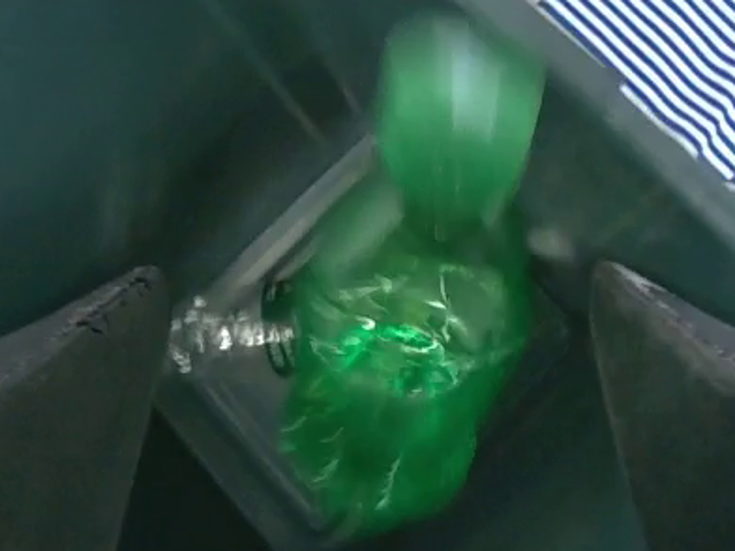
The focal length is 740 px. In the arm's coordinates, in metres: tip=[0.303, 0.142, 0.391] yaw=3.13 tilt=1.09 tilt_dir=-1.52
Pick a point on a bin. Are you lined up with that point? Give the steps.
Bin: at (119, 79)
Going straight down, the gripper lands at: (457, 328)
Error right in the picture ≈ -0.125 m
Error up in the picture ≈ 0.096 m
Picture right, in the arm's axes = (cos(yaw), sin(yaw)) = (cos(3.13), sin(3.13)) = (-1.000, 0.012)
Picture up, in the arm's axes = (-sin(yaw), cos(yaw)) = (-0.012, -1.000)
Move = error right * picture right + error up * picture up = -0.125 * (-1.000, 0.012) + 0.096 * (-0.012, -1.000) = (0.124, -0.098) m
Goal = tip + move = (0.303, 0.142) + (0.124, -0.098) = (0.427, 0.044) m
Length of the move = sqrt(0.124^2 + (-0.098)^2) = 0.158 m
Lined up (within 0.02 m)? 0.158 >= 0.02, so no
